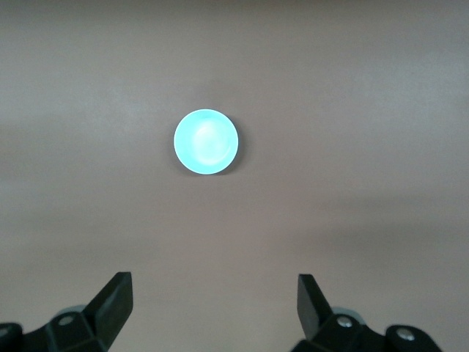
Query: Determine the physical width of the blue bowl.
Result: About 12.2 centimetres.
